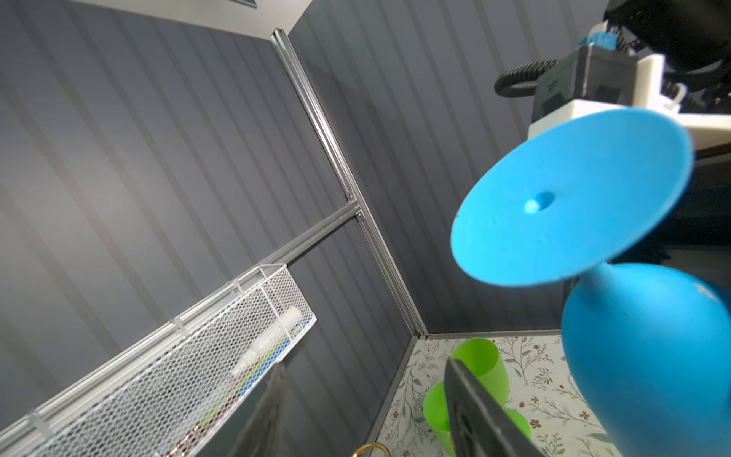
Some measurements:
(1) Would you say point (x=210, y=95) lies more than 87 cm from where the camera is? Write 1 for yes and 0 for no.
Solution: 0
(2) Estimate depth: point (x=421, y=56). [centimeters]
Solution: 57.4
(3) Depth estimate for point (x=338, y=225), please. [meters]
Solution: 0.712
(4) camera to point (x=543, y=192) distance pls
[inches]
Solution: 3.9
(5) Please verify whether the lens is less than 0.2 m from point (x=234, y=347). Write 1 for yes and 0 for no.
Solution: 0
